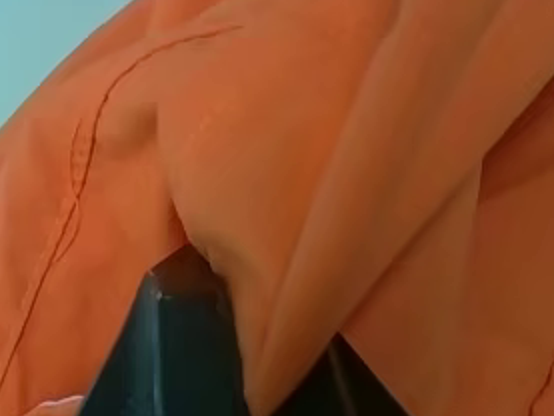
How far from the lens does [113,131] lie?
4.49 inches

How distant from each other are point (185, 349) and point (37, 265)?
0.185 feet

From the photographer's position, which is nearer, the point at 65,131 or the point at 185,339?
the point at 185,339

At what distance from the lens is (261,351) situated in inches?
2.69

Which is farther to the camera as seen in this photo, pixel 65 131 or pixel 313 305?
pixel 65 131

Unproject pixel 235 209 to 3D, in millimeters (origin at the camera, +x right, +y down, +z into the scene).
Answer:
(-4, 0, 75)

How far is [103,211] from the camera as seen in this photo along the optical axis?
0.114 m

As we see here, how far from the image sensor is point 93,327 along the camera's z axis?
112 millimetres

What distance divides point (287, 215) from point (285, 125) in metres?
0.010

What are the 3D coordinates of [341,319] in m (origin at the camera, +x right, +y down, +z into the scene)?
(0.005, 0.010, 0.072)

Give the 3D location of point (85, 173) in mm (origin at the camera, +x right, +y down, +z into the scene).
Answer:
(-29, -5, 116)

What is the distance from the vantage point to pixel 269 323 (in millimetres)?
69

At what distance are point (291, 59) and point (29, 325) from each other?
0.058m

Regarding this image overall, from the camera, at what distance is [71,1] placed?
0.250 metres

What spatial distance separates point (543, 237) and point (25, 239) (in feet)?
0.331

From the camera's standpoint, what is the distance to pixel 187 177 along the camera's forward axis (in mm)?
79

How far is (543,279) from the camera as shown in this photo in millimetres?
164

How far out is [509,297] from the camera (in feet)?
0.530
